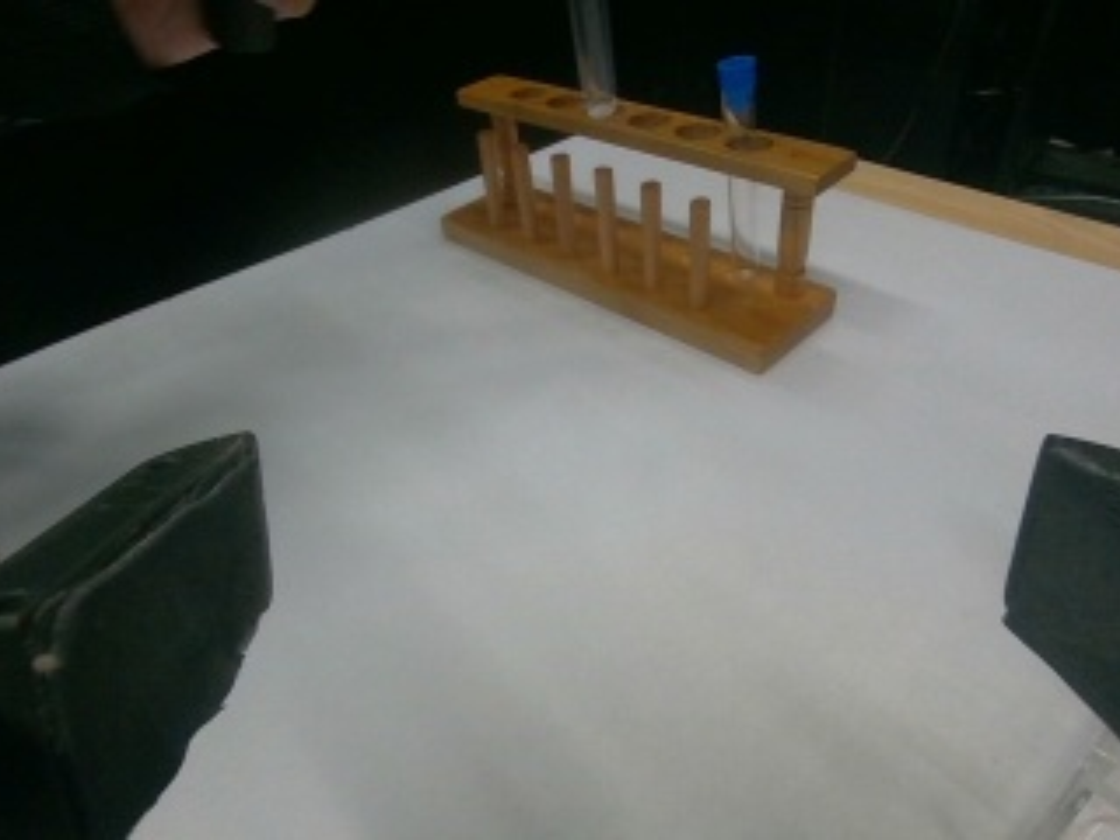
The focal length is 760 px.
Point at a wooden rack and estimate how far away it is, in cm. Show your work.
Pixel: (656, 274)
Edges: (621, 311), (666, 110)
Apparent size = √((666 - 621)² + (311 - 110)²) = 206 px
True size ≈ 10.5 cm
Depth = focal length × true size / apparent size = 760 × 10.5 / 206 = 38.7 cm
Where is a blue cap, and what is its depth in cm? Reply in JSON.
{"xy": [736, 68], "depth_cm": 33.1}
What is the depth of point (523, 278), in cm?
44.5
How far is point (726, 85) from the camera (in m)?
0.337
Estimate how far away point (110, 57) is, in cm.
25.0
